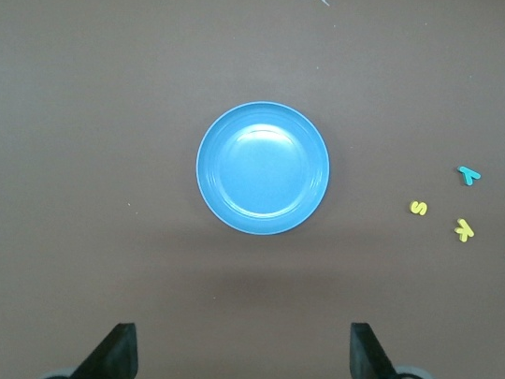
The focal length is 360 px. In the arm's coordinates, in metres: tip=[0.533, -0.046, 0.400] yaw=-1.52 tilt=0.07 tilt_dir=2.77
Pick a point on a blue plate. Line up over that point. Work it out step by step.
Blue plate: at (263, 167)
Going straight down, the gripper lands at: (268, 196)
Offset right in the picture ≈ -0.007 m
Offset up in the picture ≈ 0.043 m
Picture right, in the arm's axes = (cos(yaw), sin(yaw)) = (cos(-1.52), sin(-1.52)) = (0.051, -0.999)
Picture up, in the arm's axes = (-sin(yaw), cos(yaw)) = (0.999, 0.051)
Move = offset right × picture right + offset up × picture up = -0.007 × (0.051, -0.999) + 0.043 × (0.999, 0.051) = (0.043, 0.009) m
Target = tip + move = (0.533, -0.046) + (0.043, 0.009) = (0.576, -0.037) m
Distance to move = √(0.043² + 0.009²) = 0.044 m
Lined up already (within 0.02 m)? 0.044 ≥ 0.02, so no
